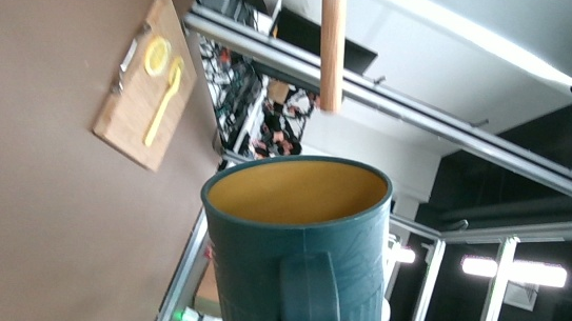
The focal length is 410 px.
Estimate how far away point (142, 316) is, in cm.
148.0
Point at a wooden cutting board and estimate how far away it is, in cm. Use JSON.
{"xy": [130, 109], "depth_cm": 63.2}
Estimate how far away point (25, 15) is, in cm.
37.0
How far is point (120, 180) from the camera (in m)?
0.754
